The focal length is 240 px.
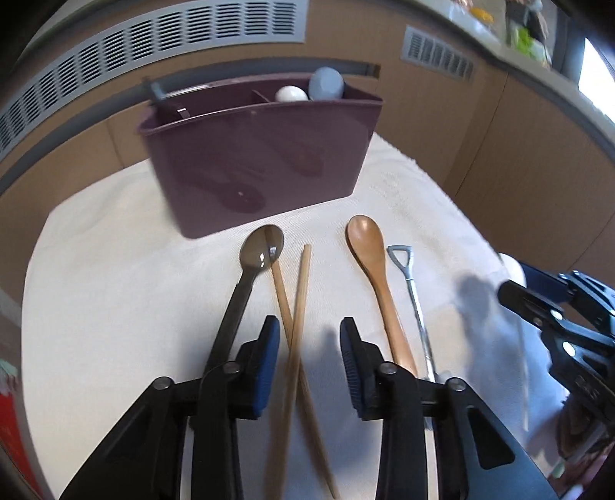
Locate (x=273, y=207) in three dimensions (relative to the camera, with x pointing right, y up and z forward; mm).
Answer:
(-30, 45, 199)

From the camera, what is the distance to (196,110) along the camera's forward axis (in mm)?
155

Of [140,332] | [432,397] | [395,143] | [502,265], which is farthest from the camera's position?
[395,143]

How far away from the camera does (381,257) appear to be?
181 mm

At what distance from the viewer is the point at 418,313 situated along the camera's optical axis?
161 millimetres

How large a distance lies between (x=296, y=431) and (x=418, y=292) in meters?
0.134

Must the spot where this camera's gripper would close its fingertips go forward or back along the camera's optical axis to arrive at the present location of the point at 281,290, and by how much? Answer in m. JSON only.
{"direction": "forward", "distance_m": 0.032}

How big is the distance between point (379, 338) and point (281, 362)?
0.067 m

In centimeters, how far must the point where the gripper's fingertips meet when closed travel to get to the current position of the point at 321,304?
3.3

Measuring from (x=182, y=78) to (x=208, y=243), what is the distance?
24.0 centimetres

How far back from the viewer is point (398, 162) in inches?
10.48

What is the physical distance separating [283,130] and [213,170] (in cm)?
5.4

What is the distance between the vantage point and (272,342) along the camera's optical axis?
0.097m

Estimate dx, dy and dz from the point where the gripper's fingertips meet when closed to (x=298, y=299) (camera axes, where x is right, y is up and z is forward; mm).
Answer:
(-6, 7, 31)

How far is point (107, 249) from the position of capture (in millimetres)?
168

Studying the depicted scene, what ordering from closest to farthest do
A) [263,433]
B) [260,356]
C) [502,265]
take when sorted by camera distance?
[260,356], [263,433], [502,265]

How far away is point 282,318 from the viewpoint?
0.153 m

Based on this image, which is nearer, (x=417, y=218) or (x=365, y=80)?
(x=417, y=218)

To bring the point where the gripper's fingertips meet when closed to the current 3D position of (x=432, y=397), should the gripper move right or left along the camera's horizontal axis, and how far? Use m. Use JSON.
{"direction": "right", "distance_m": 0.044}

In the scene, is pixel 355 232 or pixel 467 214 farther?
pixel 467 214

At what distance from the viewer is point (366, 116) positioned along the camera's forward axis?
0.158 metres

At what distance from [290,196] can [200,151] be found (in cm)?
9.0

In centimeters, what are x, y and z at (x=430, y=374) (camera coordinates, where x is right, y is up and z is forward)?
(8.4, -7.9, 13.4)

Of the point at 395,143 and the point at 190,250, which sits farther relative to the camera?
the point at 395,143

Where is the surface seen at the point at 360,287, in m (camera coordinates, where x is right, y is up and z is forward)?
(0.039, -0.020, 0.172)

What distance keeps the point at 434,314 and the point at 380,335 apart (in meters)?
0.051

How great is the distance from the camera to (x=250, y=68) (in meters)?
0.240
